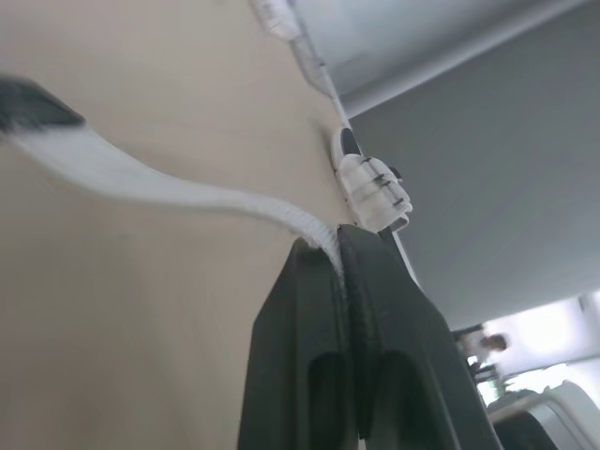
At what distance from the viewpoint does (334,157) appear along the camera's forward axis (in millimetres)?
497

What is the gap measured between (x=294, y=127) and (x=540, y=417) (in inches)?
13.23

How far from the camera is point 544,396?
0.16 m

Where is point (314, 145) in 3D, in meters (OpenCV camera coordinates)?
(0.018, -0.097, 0.460)

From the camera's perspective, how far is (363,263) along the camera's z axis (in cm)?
7.0

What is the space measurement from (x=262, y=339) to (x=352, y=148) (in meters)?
0.49

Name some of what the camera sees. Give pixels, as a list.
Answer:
- white woven strap (187,191)

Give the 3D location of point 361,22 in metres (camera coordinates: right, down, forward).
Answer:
(0.152, -0.498, 0.907)

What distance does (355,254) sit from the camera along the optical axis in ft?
0.24

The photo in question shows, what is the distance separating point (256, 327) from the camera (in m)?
0.06

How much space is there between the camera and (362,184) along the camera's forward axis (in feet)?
1.57

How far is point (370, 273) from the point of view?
6.8 centimetres

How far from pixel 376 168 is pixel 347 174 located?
0.04 metres

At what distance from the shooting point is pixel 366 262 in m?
0.07
